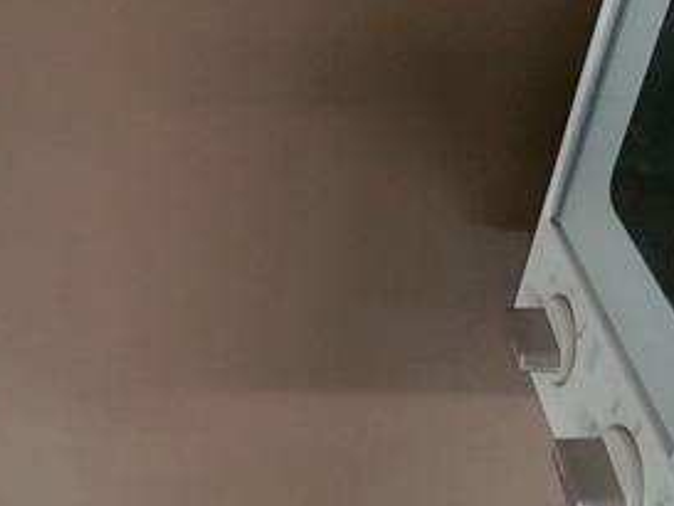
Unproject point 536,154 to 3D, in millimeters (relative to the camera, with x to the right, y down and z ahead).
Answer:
(90, -45, 440)

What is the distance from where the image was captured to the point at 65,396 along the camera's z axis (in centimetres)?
49.0

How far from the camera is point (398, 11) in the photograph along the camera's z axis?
1.283 ft

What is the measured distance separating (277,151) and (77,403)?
0.597 ft

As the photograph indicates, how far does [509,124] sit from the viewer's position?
0.430 metres

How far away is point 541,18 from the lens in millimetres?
402

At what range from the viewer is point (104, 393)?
0.492 metres

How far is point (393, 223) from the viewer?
0.452 metres

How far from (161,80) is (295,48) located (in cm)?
5.7

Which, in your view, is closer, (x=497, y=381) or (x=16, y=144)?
(x=16, y=144)

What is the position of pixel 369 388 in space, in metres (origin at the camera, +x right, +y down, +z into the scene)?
(0.016, 0.073, 0.513)

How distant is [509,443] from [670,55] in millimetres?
283

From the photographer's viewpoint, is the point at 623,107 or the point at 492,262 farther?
the point at 492,262

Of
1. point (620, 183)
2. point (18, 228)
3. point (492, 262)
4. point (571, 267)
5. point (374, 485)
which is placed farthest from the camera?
point (374, 485)

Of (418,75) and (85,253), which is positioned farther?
(85,253)

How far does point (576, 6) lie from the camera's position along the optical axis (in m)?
0.401

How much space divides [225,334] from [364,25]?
173 millimetres

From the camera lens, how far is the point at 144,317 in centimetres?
46.6

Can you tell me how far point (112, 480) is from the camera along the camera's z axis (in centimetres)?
53.1

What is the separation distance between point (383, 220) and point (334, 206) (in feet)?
0.083

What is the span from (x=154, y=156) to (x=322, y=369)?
15.3 cm

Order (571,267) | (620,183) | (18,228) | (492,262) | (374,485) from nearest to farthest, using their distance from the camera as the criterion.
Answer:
1. (620,183)
2. (571,267)
3. (18,228)
4. (492,262)
5. (374,485)

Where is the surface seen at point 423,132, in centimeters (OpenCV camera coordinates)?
(3.7, -5.3, 42.6)
